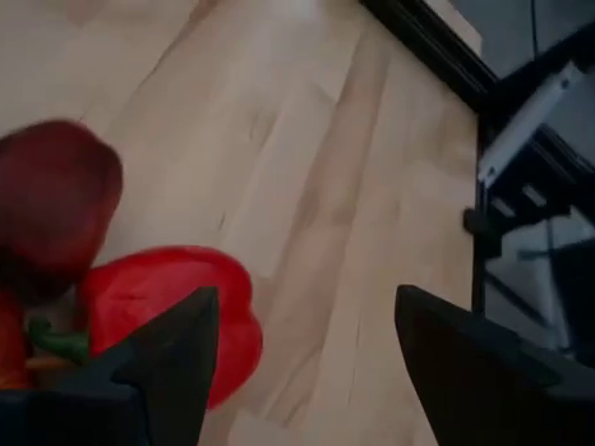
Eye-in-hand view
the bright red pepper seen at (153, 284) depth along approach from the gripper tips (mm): 44
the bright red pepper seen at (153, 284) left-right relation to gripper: left
